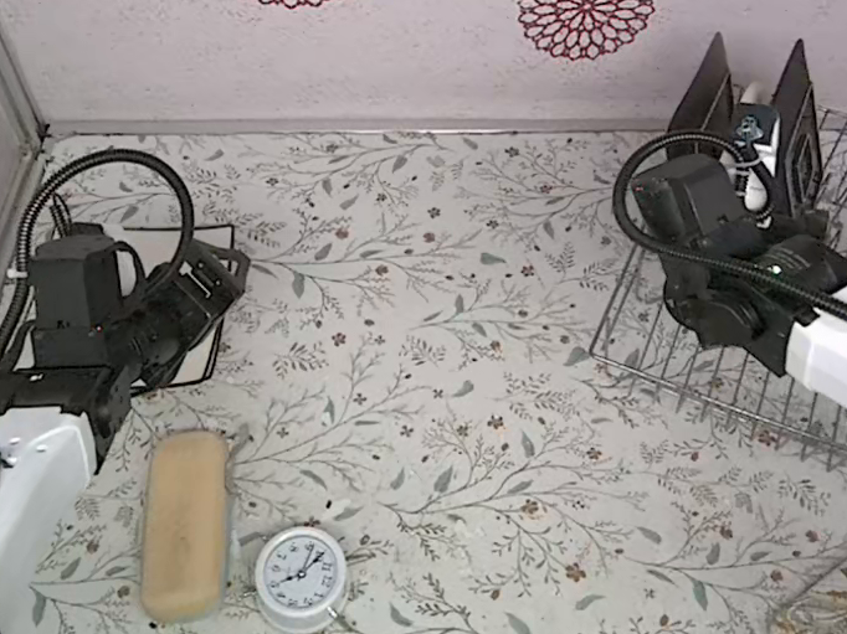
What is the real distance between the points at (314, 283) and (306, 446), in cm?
20.0
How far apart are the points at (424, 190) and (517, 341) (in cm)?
24.6
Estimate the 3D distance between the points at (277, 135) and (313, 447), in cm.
45.3
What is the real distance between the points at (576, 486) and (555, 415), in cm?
8.1
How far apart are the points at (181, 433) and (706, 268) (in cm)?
59.0
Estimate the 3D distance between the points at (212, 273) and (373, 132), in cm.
51.4
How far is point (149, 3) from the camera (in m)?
1.13
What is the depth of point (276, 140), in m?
1.23
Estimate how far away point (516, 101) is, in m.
1.26
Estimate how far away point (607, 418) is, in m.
0.97
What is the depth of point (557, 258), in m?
1.11
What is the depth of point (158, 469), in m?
0.90
